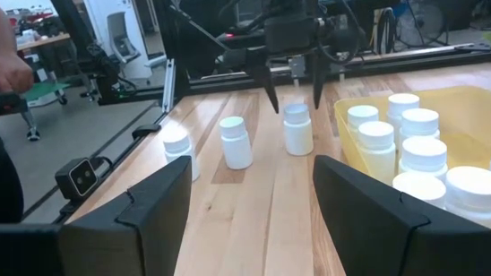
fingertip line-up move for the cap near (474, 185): right: 18 cm / down: 7 cm
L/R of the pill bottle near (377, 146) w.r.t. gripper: right
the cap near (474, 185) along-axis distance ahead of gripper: 9 cm
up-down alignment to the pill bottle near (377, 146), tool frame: down: 8 cm
